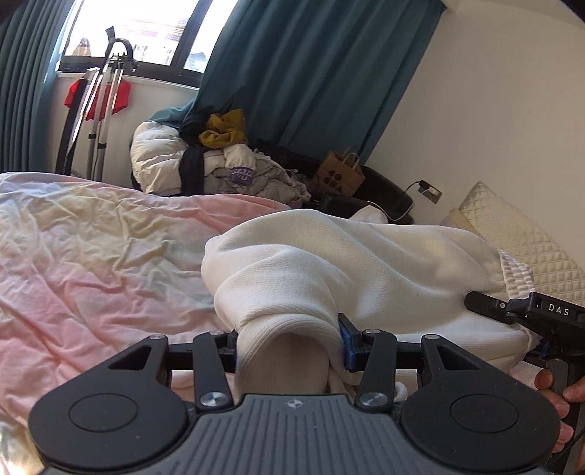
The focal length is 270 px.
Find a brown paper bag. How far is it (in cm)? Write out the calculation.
Position in the image: (340, 174)
Edges: (321, 162), (358, 186)
Size in pixels = √((358 - 321)² + (186 - 162)²) = 44 px
True size ≈ 30.1 cm
Distance = focal length · true size / size in pixels = 270 · 30.1 / 44 = 184.7 cm
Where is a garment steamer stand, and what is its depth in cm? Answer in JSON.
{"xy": [112, 66], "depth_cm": 86.9}
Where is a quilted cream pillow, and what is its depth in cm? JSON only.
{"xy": [494, 220], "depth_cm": 121.7}
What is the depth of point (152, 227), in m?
0.576
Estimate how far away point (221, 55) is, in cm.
118.0
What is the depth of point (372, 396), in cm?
6.2
